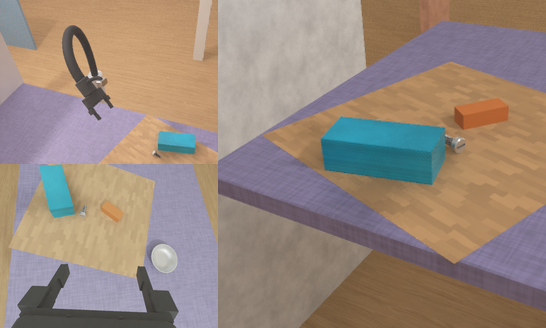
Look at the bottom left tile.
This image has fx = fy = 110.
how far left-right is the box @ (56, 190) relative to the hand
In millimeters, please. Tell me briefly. 155 millimeters to the left, roughly.
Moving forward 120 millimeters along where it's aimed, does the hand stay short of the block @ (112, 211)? yep
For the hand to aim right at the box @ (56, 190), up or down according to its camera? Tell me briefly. Up, in its own frame.
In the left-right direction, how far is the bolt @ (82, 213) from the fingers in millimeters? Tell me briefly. Estimate: 84 millimeters to the left.
